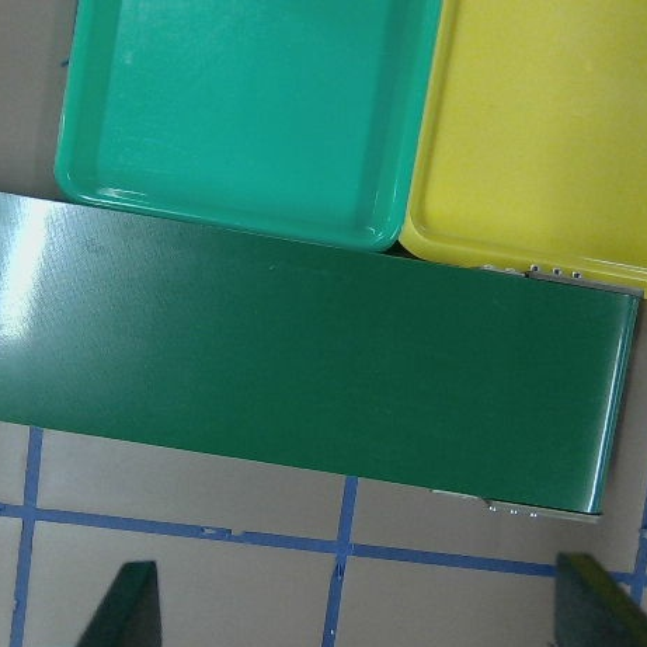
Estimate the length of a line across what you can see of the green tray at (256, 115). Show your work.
Actual size: about 24.9 cm
Edge pixels: (69, 73), (419, 127)
Size in the image = sqrt((419 - 69)^2 + (127 - 73)^2) = 354 px
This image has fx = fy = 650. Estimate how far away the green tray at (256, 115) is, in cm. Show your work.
Depth = focal length * actual size / size in the image = 650 * 24.9 / 354 = 45.7 cm
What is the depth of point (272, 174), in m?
0.487
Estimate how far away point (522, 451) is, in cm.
43.6
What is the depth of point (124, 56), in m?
0.480
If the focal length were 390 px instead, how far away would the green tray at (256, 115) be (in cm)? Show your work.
Depth = focal length * actual size / size in the image = 390 * 24.9 / 354 = 27.4 cm
